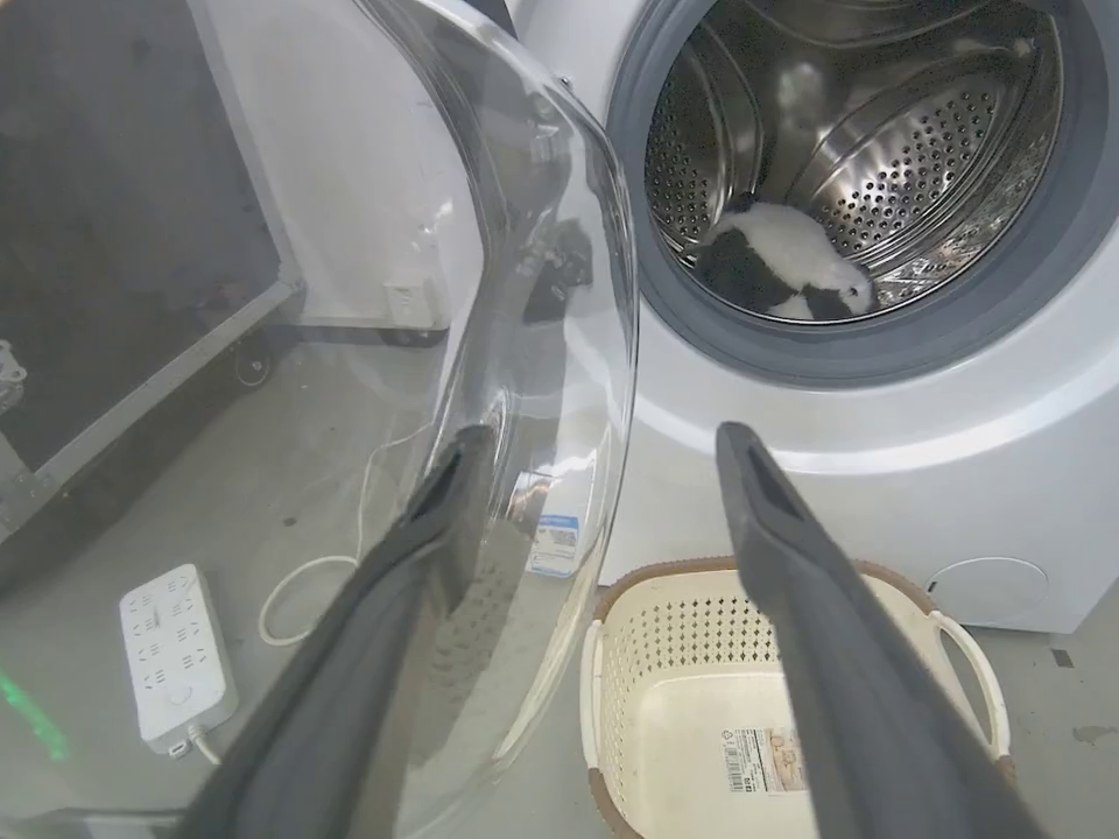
Operator: Would you mind estimating how wide the white power strip is (inches)? Number only.
Robot: 4.4
